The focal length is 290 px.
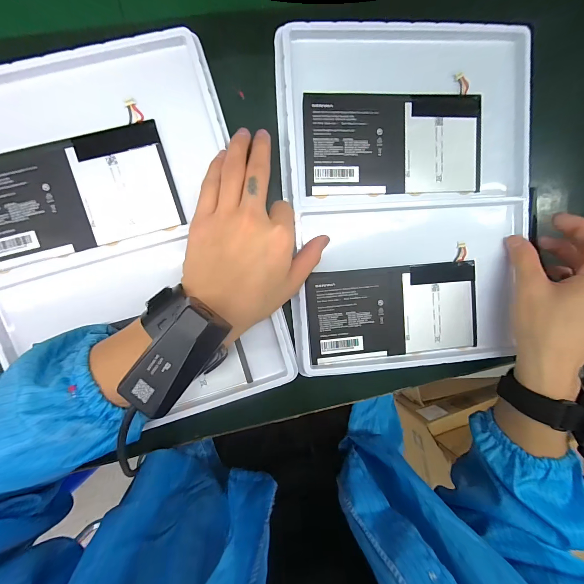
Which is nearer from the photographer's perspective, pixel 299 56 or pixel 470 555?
pixel 470 555

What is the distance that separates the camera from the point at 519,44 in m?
0.279

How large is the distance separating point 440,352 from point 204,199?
271 mm

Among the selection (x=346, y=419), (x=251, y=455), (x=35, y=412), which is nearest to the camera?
(x=35, y=412)

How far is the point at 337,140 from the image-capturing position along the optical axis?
0.276m

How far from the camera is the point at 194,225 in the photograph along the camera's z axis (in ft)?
0.750

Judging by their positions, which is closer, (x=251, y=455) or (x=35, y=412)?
(x=35, y=412)

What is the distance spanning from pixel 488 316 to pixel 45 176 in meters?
0.434

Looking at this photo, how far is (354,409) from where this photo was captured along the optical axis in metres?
0.398

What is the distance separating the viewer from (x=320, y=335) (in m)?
0.291

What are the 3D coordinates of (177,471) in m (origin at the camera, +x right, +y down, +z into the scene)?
(-0.107, 0.168, 0.274)

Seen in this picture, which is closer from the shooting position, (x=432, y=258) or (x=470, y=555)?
(x=470, y=555)

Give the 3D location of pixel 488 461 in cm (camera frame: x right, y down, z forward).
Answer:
(19.4, 16.7, 28.8)

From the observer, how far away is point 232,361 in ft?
0.916

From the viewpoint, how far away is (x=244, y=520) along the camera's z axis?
0.776ft

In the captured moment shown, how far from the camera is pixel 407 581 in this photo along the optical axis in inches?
7.27

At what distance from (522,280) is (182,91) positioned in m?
0.349

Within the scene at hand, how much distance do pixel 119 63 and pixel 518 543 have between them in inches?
21.62

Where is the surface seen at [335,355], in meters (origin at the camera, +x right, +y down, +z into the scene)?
(0.044, 0.064, 0.294)

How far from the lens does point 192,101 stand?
25.2 centimetres

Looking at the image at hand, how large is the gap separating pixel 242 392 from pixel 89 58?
31.5cm

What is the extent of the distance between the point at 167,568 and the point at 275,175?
31.1cm

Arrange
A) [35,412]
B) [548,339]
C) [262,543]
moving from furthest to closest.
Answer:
[548,339] → [262,543] → [35,412]
